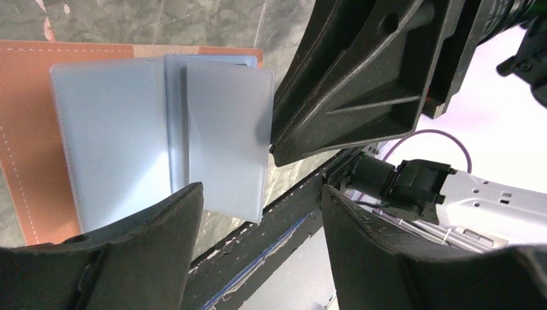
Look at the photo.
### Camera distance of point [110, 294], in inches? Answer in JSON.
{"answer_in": 2.6}

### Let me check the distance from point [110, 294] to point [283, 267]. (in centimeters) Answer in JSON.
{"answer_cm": 35.7}

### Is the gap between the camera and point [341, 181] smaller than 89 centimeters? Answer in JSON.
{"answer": true}

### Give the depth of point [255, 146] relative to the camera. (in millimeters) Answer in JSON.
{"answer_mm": 157}

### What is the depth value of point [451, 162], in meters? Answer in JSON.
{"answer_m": 0.637}

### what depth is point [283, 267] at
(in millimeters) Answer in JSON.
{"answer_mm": 396}

